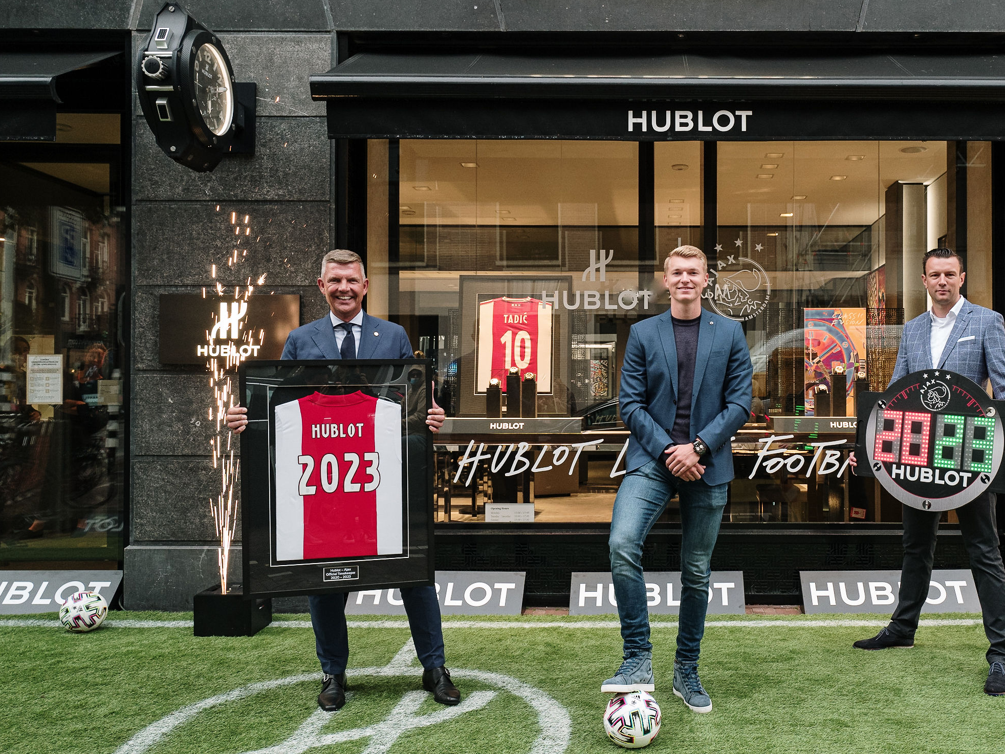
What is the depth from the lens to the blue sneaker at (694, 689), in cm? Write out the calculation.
Opposite edges: (676, 658), (698, 713)
Actual size across the view ≈ 25.0 cm
Size in pixels = √((698 − 676)² + (713 − 658)²) = 59 px
Focal length ≈ 1020 px
Depth = focal length × actual size ÷ size in pixels = 1020 × 25.0 ÷ 59 = 432.2 cm
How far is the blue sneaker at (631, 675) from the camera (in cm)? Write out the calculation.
Opposite edges: (600, 687), (654, 687)
Actual size across the view ≈ 20.7 cm
Size in pixels = 654 − 600 = 54 px
Depth = focal length × actual size ÷ size in pixels = 1020 × 20.7 ÷ 54 = 391.0 cm
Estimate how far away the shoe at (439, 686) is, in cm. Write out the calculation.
Opposite edges: (432, 669), (451, 705)
Actual size across the view ≈ 17.9 cm
Size in pixels = √((451 − 432)² + (705 − 669)²) = 41 px
Depth = focal length × actual size ÷ size in pixels = 1020 × 17.9 ÷ 41 = 445.3 cm
